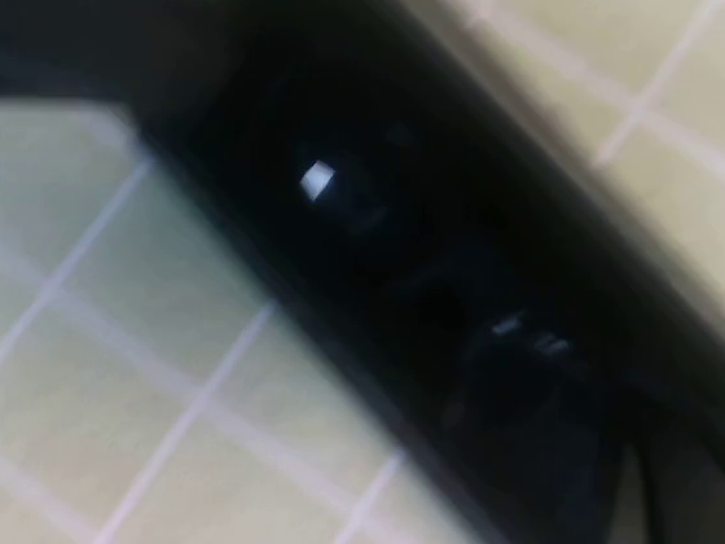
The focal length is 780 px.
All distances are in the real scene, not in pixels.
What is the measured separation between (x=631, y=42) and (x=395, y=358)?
4.17 inches

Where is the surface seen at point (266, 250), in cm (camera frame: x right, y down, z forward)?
(-2.4, -0.5, 19.9)

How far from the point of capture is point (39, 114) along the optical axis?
0.211 metres

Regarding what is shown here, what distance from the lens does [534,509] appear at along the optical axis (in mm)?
186

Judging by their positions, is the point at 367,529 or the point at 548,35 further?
the point at 548,35

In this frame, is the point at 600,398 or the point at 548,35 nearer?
the point at 600,398

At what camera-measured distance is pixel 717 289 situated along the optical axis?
0.201 metres

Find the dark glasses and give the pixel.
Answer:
(369, 223)

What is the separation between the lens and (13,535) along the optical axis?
0.628 feet

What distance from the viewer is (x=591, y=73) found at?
0.694 feet

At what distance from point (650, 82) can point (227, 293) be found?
0.408 feet

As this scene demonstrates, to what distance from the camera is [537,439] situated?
0.187m

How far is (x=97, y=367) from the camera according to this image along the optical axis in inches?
7.81

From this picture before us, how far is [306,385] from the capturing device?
0.197 meters

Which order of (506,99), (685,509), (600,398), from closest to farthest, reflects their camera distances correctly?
(685,509)
(600,398)
(506,99)

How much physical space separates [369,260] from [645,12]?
0.333 ft

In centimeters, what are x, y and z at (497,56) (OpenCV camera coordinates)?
(3.6, -5.7, 21.2)

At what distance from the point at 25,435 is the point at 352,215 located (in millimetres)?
98
